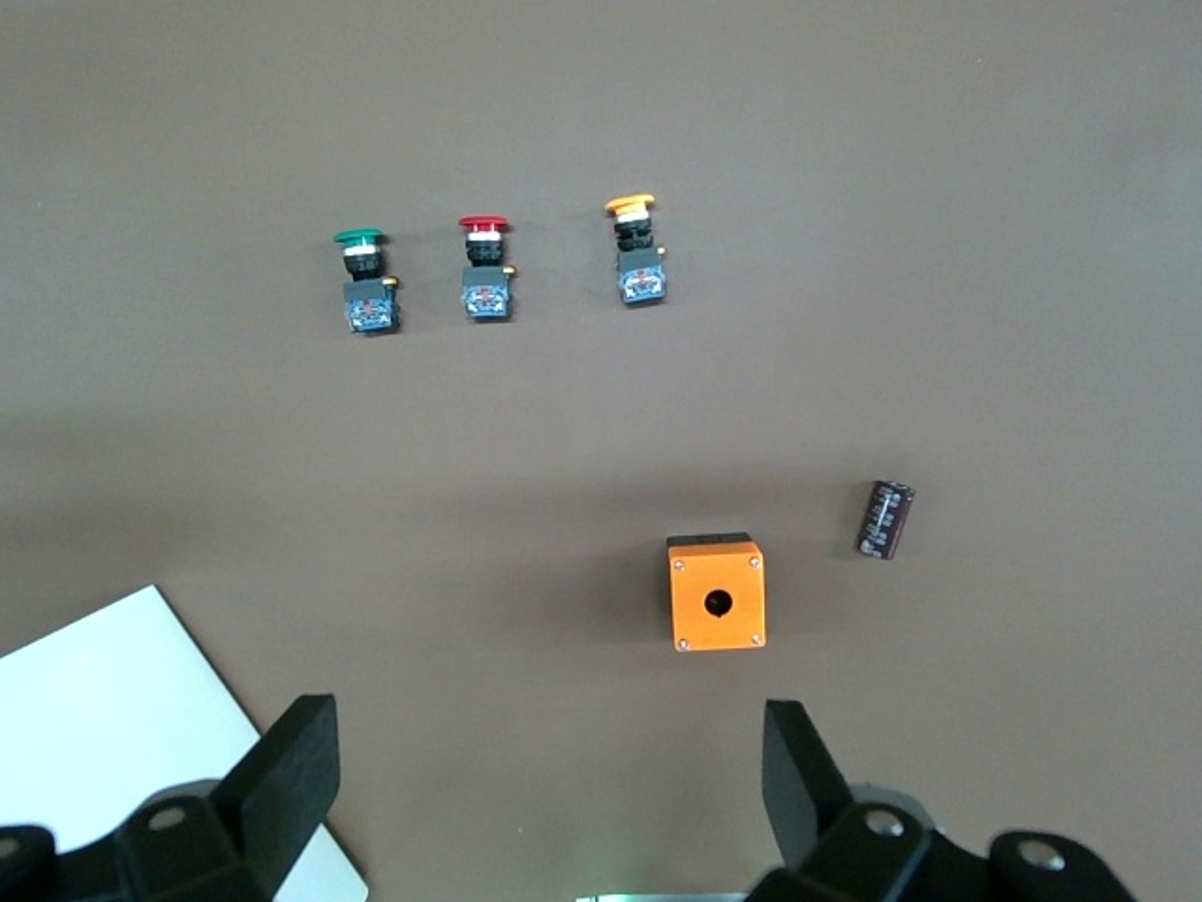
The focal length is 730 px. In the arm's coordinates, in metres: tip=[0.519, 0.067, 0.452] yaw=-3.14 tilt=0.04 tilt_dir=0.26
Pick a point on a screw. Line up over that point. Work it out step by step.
Screw: at (1037, 854)
Spot straight below the gripper: (608, 456)
Error right in the picture ≈ 0.070 m
Error up in the picture ≈ 0.015 m, ignoring height (the point only appears below the landing spot because of the viewpoint)
Picture right, in the arm's axes = (cos(yaw), sin(yaw)) = (cos(-3.14), sin(-3.14)) = (-1.000, -0.002)
Picture up, in the arm's axes = (-sin(yaw), cos(yaw)) = (0.002, -1.000)
Move = error right * picture right + error up * picture up = 0.070 * (-1.000, -0.002) + 0.015 * (0.002, -1.000) = (-0.070, -0.015) m
Goal = tip + move = (0.519, 0.067) + (-0.070, -0.015) = (0.449, 0.052) m
Distance to move = sqrt((-0.070)^2 + (-0.015)^2) = 0.072 m
Already lined up (within 0.02 m)? 0.072 >= 0.02, so no
